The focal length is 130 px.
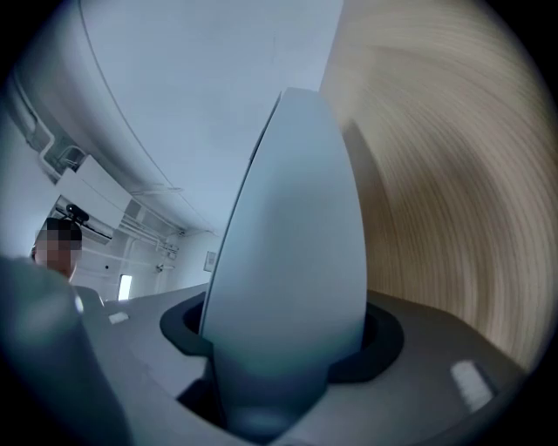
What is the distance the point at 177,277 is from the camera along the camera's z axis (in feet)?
8.408

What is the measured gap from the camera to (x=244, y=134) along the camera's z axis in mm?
746

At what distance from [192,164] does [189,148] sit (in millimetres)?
194

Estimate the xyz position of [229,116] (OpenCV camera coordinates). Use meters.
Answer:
(-0.292, -0.627, 0.632)

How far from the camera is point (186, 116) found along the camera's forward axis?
2.002 ft

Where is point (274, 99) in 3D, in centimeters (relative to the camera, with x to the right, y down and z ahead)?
(-2.5, -62.7, 53.3)

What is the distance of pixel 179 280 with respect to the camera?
253.6cm

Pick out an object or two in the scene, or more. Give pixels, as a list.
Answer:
- folder [296,227]

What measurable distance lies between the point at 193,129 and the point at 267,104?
0.545 meters

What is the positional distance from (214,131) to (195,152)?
0.311 meters

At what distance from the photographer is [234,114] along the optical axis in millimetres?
621

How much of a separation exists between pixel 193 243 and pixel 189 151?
2.723m

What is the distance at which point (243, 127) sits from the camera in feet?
2.299

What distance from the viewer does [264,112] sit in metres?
0.604

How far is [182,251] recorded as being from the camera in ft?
9.223
